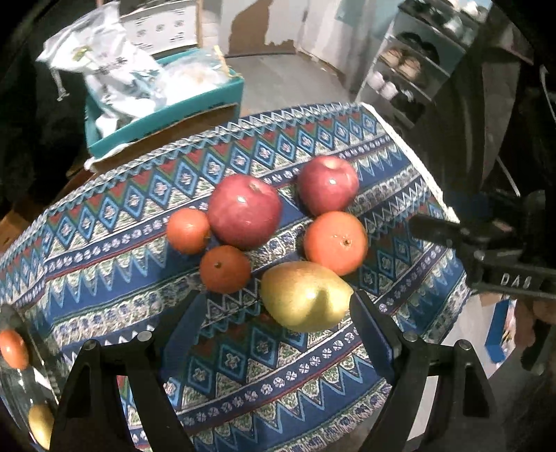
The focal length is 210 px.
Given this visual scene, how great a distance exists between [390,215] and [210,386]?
30.4cm

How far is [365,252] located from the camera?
0.653ft

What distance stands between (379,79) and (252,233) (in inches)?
42.55

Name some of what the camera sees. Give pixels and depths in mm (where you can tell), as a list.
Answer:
- large red apple [245, 212]: 174 mm
- counter [400, 167]: 300 mm
- glass bowl [21, 382]
- teal box [167, 118]: 322 mm
- white bag [104, 70]
- big orange [336, 242]: 189 mm

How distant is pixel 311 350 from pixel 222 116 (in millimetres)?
466

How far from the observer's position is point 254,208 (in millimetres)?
176

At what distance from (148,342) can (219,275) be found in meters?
0.108

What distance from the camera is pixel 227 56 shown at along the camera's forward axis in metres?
1.079

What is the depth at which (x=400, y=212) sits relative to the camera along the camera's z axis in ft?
0.901

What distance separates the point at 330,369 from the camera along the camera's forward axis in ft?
0.578

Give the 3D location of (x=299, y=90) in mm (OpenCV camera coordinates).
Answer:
(127, -803, 996)

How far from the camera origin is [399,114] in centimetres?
77.9

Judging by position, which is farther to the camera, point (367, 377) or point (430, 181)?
point (430, 181)

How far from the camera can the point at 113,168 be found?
31.9cm

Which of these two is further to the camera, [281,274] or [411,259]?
[411,259]

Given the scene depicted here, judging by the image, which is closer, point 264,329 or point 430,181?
point 264,329

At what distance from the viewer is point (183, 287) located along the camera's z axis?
195mm

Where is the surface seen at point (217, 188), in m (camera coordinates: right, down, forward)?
(-0.052, -0.041, 0.181)
